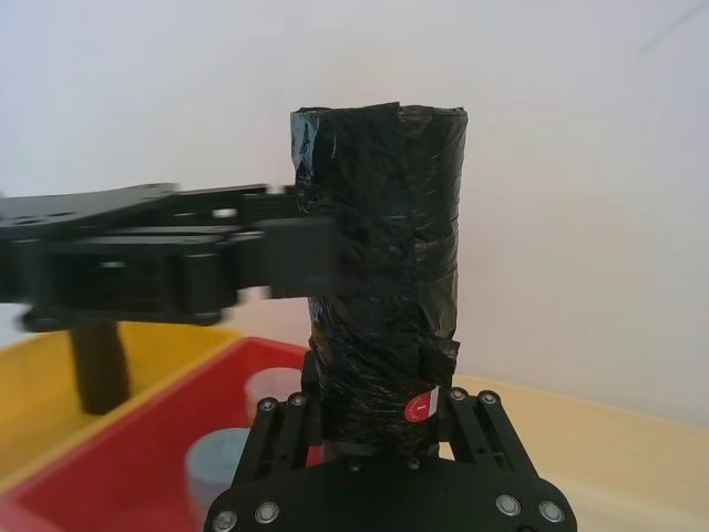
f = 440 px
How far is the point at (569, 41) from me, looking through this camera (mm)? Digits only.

347

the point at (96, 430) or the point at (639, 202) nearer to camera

point at (96, 430)

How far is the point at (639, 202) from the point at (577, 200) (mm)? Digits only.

46

